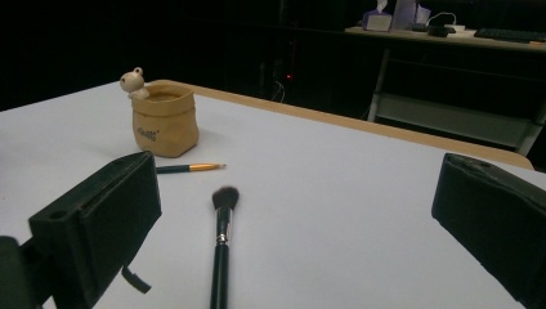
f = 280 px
- Given the location of the tan sack-shaped holder located at (165, 130), what camera-frame translation (left/right, up/down, forward/back) would bring the brush located at (225, 196) to it? I need it in millimeters.
= left by 85 / up by 70 / forward by 68
- Robot gripper fingers open to 180 mm: is the tan sack-shaped holder located at (165, 130) too wide to fit between them? (yes/no)
= No.
